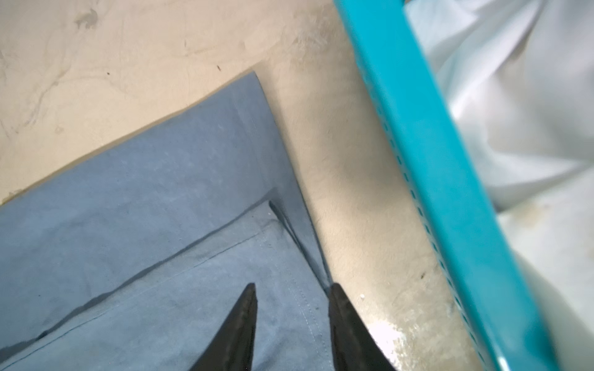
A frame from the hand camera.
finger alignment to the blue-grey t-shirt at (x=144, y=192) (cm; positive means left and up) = 11.9, 0.5
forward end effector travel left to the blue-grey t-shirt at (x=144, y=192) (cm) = 8.9
